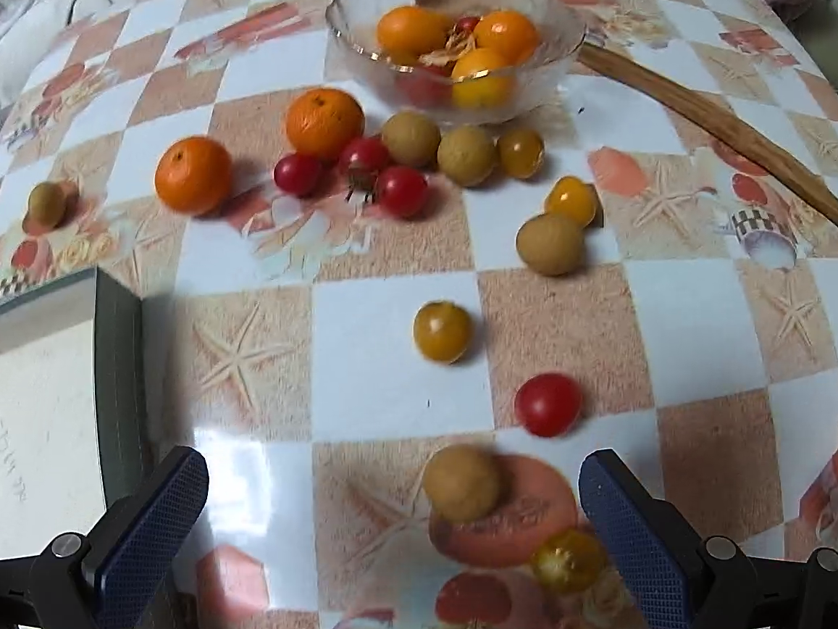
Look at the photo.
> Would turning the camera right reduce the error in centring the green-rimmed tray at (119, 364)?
No
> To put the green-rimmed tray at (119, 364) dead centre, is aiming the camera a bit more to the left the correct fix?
Yes
